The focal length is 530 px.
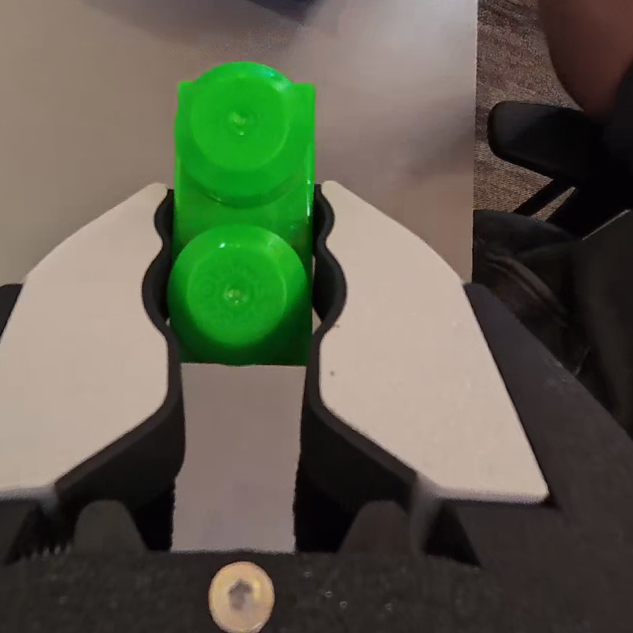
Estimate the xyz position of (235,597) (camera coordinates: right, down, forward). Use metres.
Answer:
(-0.009, 0.026, 0.056)

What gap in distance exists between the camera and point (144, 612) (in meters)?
0.05

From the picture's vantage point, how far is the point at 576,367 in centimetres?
47.2

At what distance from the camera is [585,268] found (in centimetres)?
48.5

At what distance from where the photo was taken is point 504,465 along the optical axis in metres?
0.07

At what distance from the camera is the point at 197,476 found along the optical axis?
0.953 ft

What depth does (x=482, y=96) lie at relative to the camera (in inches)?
63.44

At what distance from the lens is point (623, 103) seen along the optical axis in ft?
1.50

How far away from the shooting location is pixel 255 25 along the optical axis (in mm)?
415

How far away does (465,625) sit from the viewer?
55 mm

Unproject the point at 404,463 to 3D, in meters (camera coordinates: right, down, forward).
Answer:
(0.010, 0.017, 0.070)
